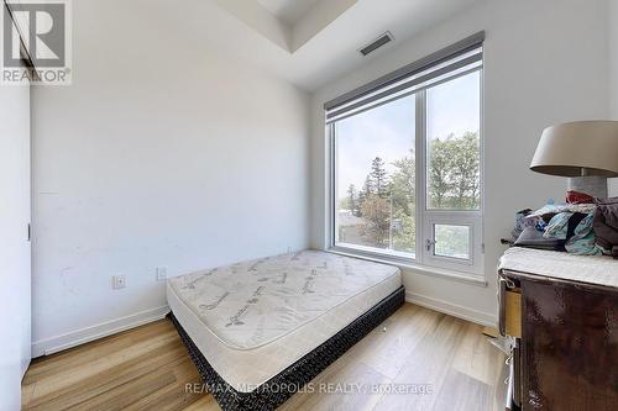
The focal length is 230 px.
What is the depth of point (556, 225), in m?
0.94
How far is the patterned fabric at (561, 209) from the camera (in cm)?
100.8
